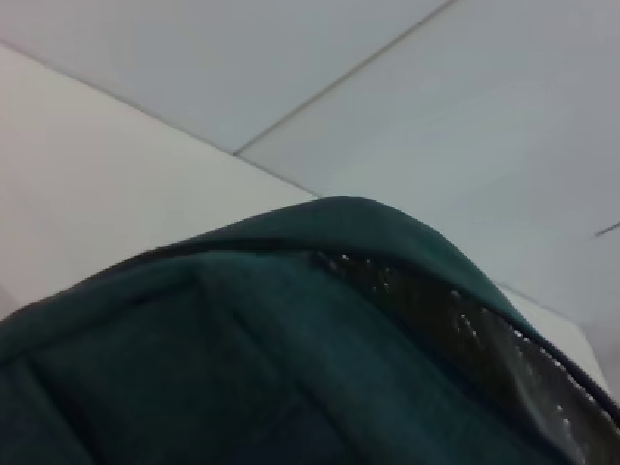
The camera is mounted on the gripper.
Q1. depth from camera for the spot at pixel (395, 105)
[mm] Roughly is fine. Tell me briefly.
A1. Somewhere near 563 millimetres.

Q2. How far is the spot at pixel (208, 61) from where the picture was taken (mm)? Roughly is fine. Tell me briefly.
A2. 493 millimetres or so.

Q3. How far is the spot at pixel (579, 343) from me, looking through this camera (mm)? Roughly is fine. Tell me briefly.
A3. 974 millimetres from the camera.

